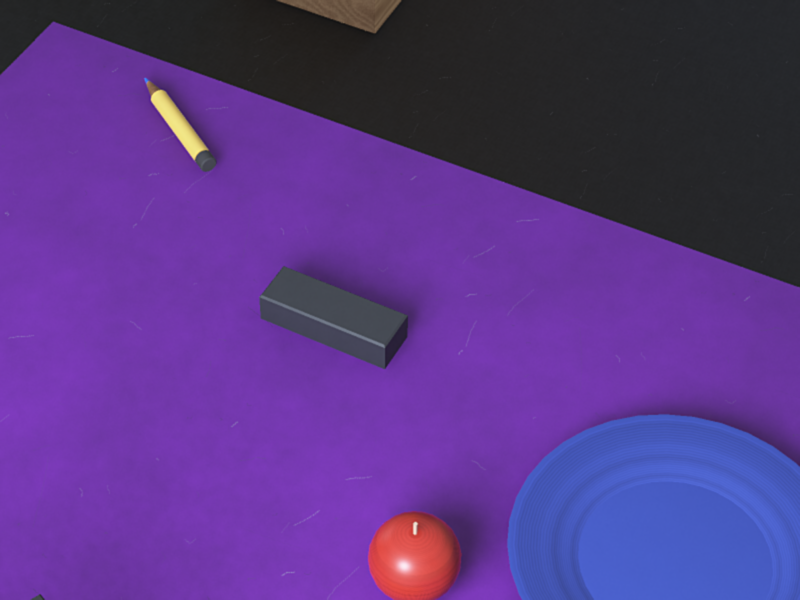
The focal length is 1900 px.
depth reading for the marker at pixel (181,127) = 1.54 meters
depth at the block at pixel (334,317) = 1.38 meters
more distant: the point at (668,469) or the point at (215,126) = the point at (215,126)
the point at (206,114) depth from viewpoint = 1.57 meters
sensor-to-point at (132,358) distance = 1.39 meters
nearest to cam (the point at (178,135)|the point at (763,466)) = the point at (763,466)
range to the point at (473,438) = 1.34 meters
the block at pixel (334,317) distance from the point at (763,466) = 0.32 meters
